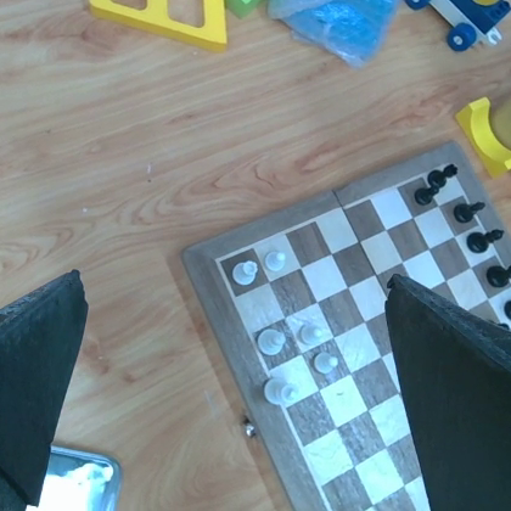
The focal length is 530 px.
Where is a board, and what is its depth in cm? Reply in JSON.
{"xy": [358, 236], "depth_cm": 44.9}
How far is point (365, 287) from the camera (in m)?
0.438
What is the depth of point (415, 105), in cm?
53.2
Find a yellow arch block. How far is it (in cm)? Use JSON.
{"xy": [501, 158], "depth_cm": 51.3}
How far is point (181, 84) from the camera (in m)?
0.483
